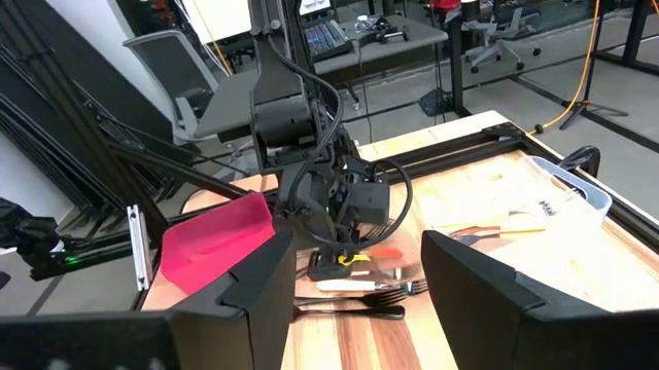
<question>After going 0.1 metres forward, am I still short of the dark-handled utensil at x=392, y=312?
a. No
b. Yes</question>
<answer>b</answer>
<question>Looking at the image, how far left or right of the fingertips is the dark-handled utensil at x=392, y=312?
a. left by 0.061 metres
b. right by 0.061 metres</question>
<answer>b</answer>
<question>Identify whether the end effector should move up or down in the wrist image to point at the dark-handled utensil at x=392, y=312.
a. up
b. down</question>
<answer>b</answer>
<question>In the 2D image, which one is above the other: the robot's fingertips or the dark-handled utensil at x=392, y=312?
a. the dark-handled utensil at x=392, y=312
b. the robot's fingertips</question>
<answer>b</answer>
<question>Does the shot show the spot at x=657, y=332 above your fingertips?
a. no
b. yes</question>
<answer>a</answer>
